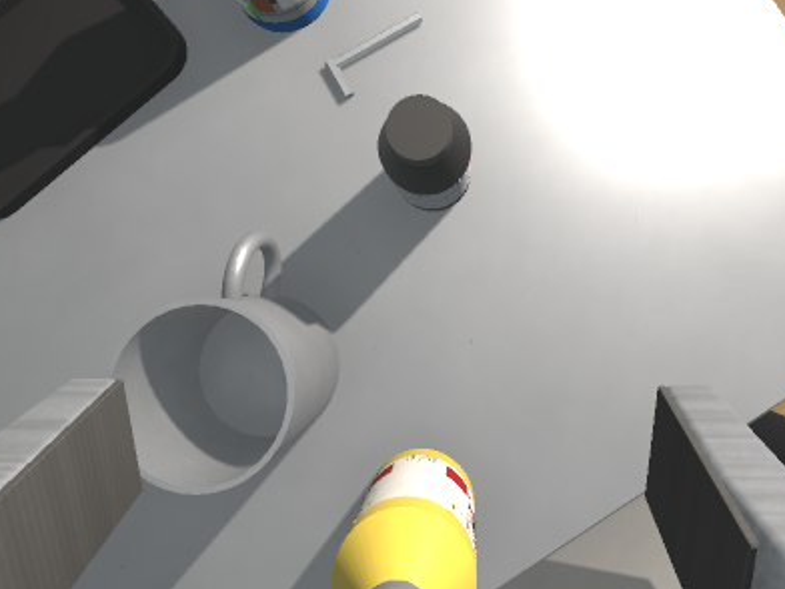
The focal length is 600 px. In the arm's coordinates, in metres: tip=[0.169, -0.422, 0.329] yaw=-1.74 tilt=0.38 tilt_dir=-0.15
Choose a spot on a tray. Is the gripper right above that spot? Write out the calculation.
Tray: pixel (33, 81)
Spot straight below the gripper: (449, 322)
Gap right in the image ≈ -0.272 m
Gap up in the image ≈ 0.153 m
Image right, in the arm's axes = (cos(yaw), sin(yaw)) = (cos(-1.74), sin(-1.74)) = (-0.168, -0.986)
Image up, in the arm's axes = (-sin(yaw), cos(yaw)) = (0.986, -0.168)
Move = gap right × image right + gap up × image up = -0.272 × (-0.168, -0.986) + 0.153 × (0.986, -0.168) = (0.197, 0.242) m
Target = tip + move = (0.169, -0.422) + (0.197, 0.242) = (0.366, -0.180) m
Length of the move = √(0.197² + 0.242²) = 0.312 m
Lined up (within 0.02 m)? 0.312 ≥ 0.02, so no
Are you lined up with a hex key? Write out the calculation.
Hex key: pixel (363, 51)
Spot straight below the gripper: (449, 322)
Gap right in the image ≈ -0.057 m
Gap up in the image ≈ 0.172 m
Image right, in the arm's axes = (cos(yaw), sin(yaw)) = (cos(-1.74), sin(-1.74)) = (-0.168, -0.986)
Image up, in the arm's axes = (-sin(yaw), cos(yaw)) = (0.986, -0.168)
Move = gap right × image right + gap up × image up = -0.057 × (-0.168, -0.986) + 0.172 × (0.986, -0.168) = (0.179, 0.027) m
Target = tip + move = (0.169, -0.422) + (0.179, 0.027) = (0.348, -0.395) m
Length of the move = √(0.179² + 0.027²) = 0.181 m
Lined up (within 0.02 m)? 0.181 ≥ 0.02, so no
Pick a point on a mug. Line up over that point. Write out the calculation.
Mug: pixel (225, 379)
Spot straight below the gripper: (449, 322)
Gap right in the image ≈ -0.139 m
Gap up in the image ≈ -0.037 m
Image right, in the arm's axes = (cos(yaw), sin(yaw)) = (cos(-1.74), sin(-1.74)) = (-0.168, -0.986)
Image up, in the arm's axes = (-sin(yaw), cos(yaw)) = (0.986, -0.168)
Move = gap right × image right + gap up × image up = -0.139 × (-0.168, -0.986) + (-0.037) × (0.986, -0.168) = (-0.013, 0.143) m
Target = tip + move = (0.169, -0.422) + (-0.013, 0.143) = (0.156, -0.279) m
Length of the move = √((-0.013)² + 0.143²) = 0.144 m
Lined up before the move (within 0.02 m)? 0.144 ≥ 0.02, so no
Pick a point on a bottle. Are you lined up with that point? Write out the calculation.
Bottle: pixel (421, 147)
Spot straight below the gripper: (449, 322)
Gap right in the image ≈ -0.010 m
Gap up in the image ≈ 0.083 m
Image right, in the arm's axes = (cos(yaw), sin(yaw)) = (cos(-1.74), sin(-1.74)) = (-0.168, -0.986)
Image up, in the arm's axes = (-sin(yaw), cos(yaw)) = (0.986, -0.168)
Move = gap right × image right + gap up × image up = -0.010 × (-0.168, -0.986) + 0.083 × (0.986, -0.168) = (0.084, -0.004) m
Target = tip + move = (0.169, -0.422) + (0.084, -0.004) = (0.253, -0.426) m
Length of the move = √(0.084² + (-0.004)²) = 0.084 m
Lined up (within 0.02 m)? 0.084 ≥ 0.02, so no
